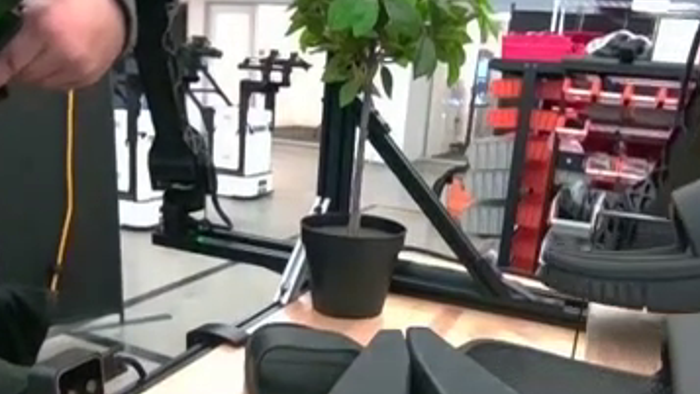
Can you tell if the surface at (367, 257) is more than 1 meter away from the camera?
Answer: No.
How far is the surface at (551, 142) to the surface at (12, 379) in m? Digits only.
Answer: 1.79
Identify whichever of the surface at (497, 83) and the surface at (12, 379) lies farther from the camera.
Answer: surface at (497, 83)
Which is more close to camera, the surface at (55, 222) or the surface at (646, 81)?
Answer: surface at (646, 81)
